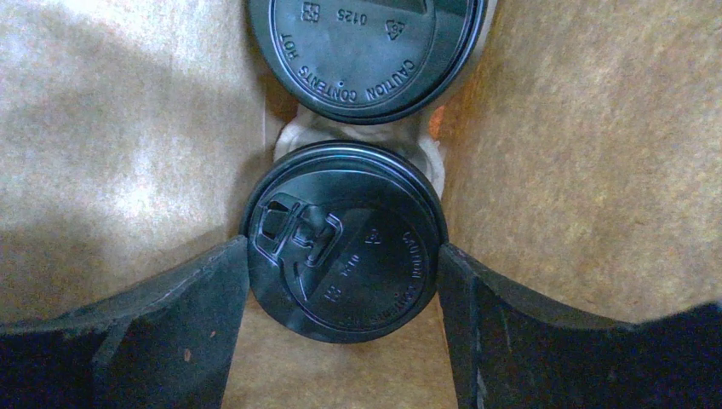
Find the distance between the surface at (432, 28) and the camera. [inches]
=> 4.7 in
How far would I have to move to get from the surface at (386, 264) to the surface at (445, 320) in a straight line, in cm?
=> 2.9 cm
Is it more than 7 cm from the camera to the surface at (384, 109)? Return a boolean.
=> true
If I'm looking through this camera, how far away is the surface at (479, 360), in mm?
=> 93 mm
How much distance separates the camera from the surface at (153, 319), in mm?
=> 79 mm
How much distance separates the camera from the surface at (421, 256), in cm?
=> 13.7 cm
